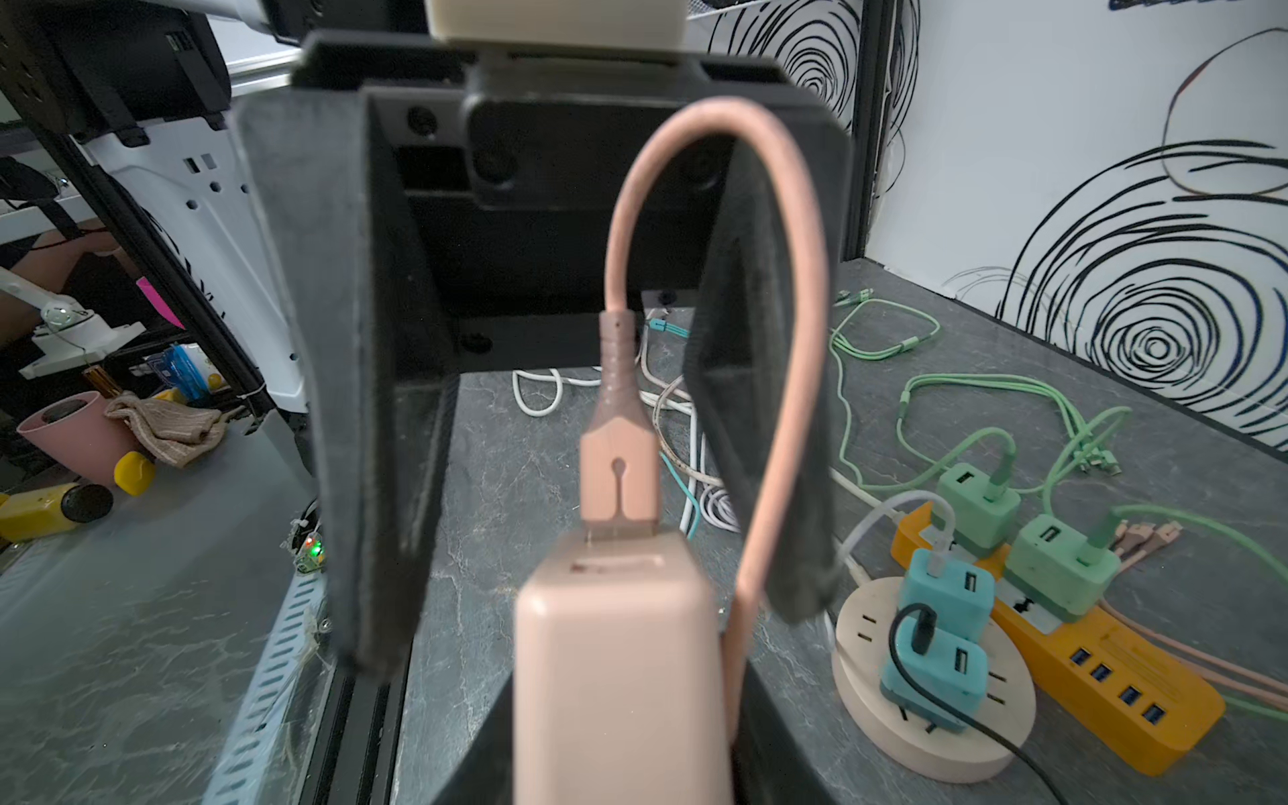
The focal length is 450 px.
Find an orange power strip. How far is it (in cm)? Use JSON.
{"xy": [1111, 677], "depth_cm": 24.5}
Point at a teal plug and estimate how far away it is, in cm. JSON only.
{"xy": [954, 594], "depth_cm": 24.9}
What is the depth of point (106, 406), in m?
0.605
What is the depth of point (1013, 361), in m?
0.500
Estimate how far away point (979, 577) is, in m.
0.254
